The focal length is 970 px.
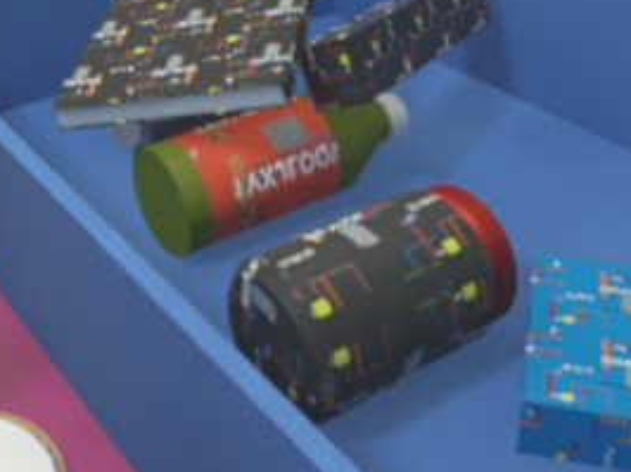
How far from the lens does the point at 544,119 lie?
68.3 cm

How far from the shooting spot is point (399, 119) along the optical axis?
0.606 m

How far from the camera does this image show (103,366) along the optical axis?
409 millimetres

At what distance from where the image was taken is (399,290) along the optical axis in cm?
41.6

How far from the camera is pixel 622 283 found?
18.73 inches

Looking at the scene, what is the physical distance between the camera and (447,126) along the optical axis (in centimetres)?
67.6

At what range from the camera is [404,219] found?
438 millimetres

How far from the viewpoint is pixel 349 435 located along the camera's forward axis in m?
0.438

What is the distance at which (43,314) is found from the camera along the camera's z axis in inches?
18.21
